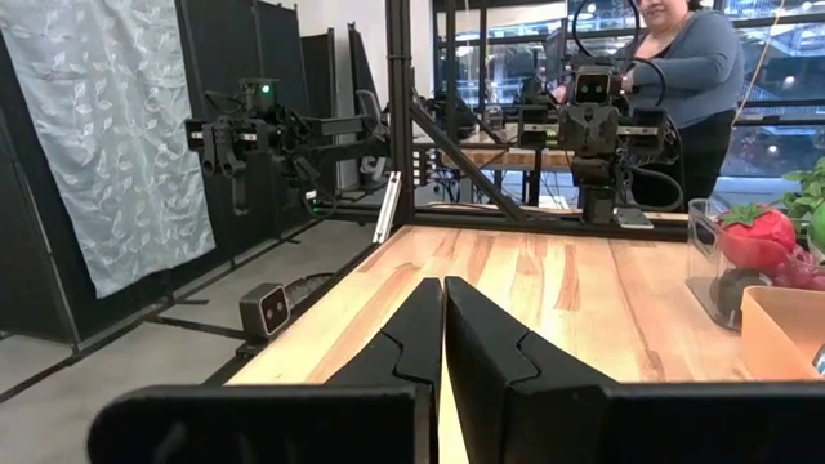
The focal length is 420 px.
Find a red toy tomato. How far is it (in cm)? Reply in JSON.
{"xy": [757, 240], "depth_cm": 40.2}
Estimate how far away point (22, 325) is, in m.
2.017
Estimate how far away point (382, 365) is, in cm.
6.3
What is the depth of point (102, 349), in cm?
196.3
